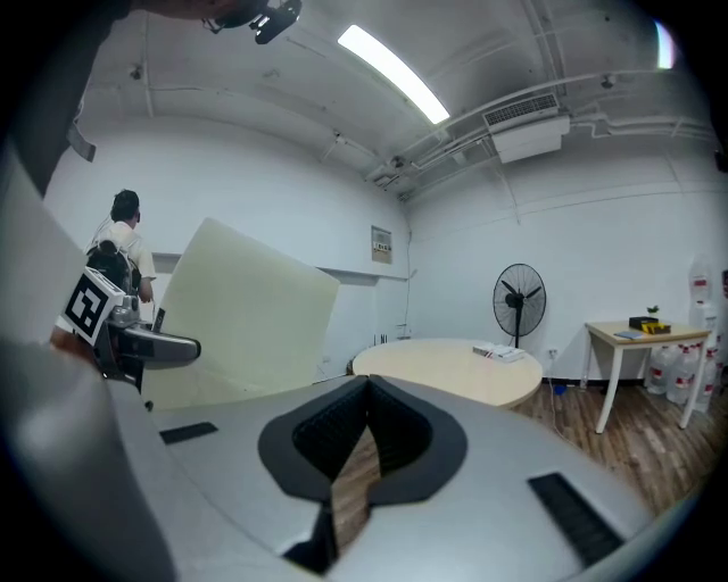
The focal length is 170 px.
distance camera to the surface at column 361, row 316	2.41m
table (x, y)	column 452, row 370
